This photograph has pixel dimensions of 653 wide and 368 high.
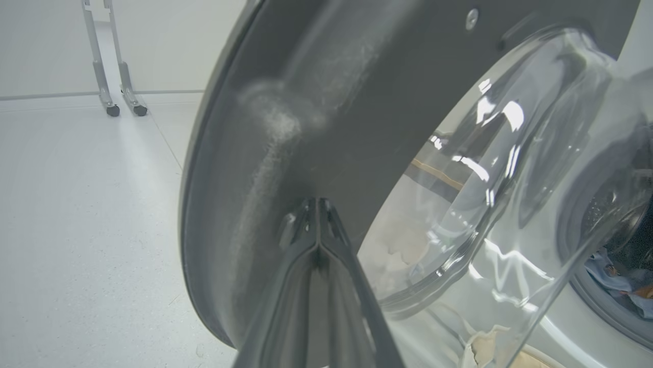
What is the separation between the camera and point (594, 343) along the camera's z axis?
0.37m

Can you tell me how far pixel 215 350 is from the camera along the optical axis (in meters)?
0.49

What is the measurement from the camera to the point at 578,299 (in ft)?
1.25

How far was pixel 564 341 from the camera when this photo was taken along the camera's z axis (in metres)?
0.39
